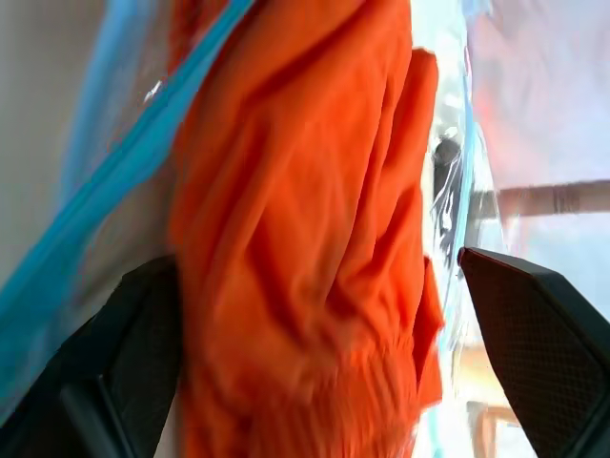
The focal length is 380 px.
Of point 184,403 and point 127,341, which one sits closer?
point 127,341

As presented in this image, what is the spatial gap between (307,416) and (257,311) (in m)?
0.027

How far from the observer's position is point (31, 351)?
3.05 inches

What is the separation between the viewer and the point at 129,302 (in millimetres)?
68

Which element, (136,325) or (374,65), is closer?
(136,325)

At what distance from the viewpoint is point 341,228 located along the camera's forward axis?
9.2 cm

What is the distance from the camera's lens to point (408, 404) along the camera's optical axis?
4.36 inches

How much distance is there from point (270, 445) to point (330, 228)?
0.050 meters

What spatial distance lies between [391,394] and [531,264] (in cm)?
5.0

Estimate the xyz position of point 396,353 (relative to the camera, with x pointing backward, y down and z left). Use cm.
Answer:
(-11.2, 3.7, -2.8)

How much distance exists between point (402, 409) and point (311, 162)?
75 mm

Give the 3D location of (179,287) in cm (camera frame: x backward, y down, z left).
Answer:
(-8.0, 1.2, 2.6)

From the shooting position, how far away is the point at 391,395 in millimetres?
103

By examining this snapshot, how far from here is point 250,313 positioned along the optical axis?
80 mm

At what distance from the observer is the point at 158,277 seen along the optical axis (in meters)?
0.073

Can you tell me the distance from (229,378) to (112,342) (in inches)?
1.13

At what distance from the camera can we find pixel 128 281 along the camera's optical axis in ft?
0.239

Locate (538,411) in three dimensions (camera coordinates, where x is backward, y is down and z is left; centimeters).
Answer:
(-6.8, 3.4, -4.4)

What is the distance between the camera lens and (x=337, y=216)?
9.0 cm

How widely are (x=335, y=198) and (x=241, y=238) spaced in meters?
0.025
